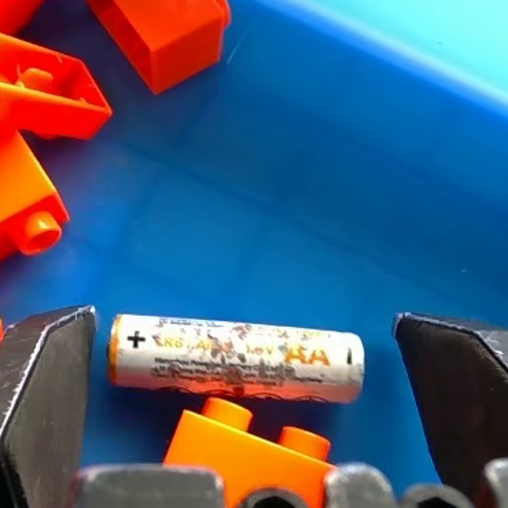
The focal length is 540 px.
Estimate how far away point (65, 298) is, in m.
0.119
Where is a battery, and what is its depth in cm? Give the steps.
Position in the image: (217, 357)
Endpoints: (108, 349), (363, 369)
Apparent span = √((363 - 108)² + (369 - 349)²) = 256 px
Physical span ≈ 4.9 cm
Distance from the camera = focal length × physical span / apparent span = 540 × 4.9 / 256 = 10.3 cm
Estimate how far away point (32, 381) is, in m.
0.070
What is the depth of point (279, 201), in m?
0.126
